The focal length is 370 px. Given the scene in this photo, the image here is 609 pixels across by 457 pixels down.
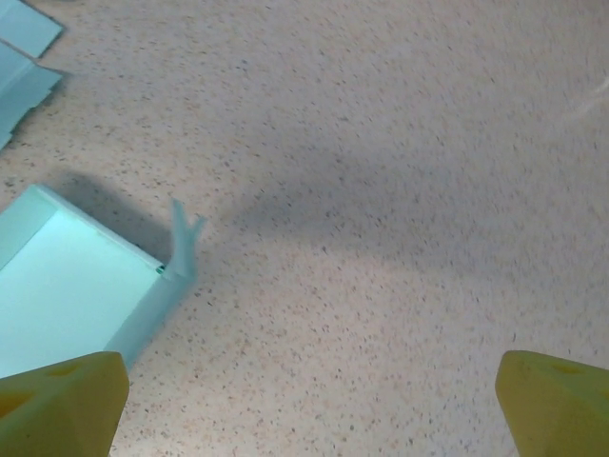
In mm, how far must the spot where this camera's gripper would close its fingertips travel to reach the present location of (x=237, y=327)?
212

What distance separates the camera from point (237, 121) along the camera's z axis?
0.335 metres

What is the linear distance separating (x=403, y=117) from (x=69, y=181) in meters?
0.305

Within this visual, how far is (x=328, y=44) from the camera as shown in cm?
37.3

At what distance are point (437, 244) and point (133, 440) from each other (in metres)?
0.291

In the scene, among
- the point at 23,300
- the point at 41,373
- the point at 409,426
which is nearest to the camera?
the point at 41,373

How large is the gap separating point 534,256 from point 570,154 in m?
0.131

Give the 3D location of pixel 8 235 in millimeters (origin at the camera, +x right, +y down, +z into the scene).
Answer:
(-217, 2, 269)

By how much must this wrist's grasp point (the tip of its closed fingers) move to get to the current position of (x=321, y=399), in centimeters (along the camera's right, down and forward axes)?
(1.1, 9.7, 19.9)

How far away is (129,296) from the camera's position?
28.4 cm

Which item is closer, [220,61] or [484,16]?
[220,61]

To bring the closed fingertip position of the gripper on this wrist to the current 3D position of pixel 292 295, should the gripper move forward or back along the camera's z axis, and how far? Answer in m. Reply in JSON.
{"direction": "forward", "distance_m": 0.214}

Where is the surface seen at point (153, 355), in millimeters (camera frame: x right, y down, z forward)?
(-114, 92, 278)

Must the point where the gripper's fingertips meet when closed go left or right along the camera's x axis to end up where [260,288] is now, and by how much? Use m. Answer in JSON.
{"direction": "left", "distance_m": 0.039}

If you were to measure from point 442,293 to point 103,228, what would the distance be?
0.948 feet

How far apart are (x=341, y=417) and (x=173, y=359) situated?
0.451 ft

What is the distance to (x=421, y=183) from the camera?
0.355 metres

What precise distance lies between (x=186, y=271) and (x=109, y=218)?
0.074 meters

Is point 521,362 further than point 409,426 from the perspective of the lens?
No

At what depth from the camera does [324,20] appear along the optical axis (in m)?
0.379

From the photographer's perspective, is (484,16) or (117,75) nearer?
(117,75)

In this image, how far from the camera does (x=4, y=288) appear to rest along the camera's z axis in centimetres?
27.0

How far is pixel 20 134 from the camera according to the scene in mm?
298

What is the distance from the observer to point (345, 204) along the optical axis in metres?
0.336

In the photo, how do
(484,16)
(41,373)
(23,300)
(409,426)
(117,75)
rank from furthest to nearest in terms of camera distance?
(484,16), (117,75), (409,426), (23,300), (41,373)

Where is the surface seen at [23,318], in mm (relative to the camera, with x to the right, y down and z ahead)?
(-205, 63, 268)

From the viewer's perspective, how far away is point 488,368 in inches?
12.74
